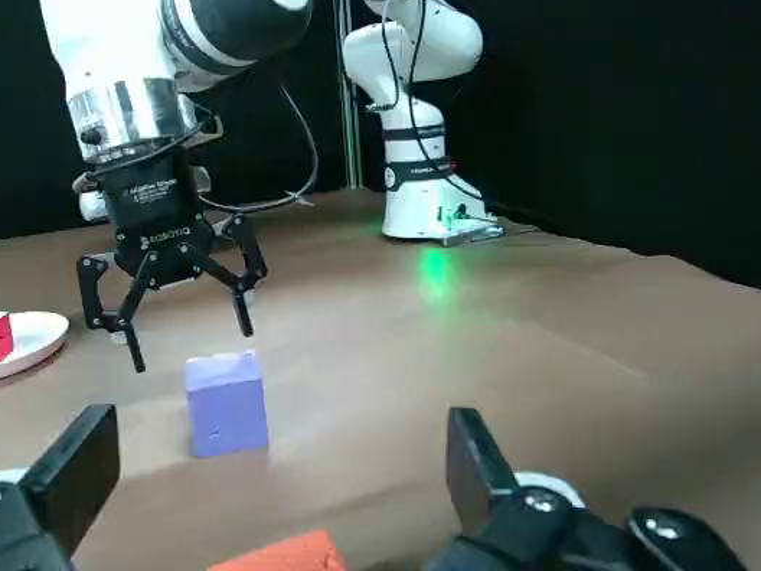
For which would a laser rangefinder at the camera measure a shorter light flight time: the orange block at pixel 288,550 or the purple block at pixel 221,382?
the orange block
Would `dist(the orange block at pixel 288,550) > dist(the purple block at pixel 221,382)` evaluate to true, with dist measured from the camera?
no
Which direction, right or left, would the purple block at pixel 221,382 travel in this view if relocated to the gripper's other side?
right
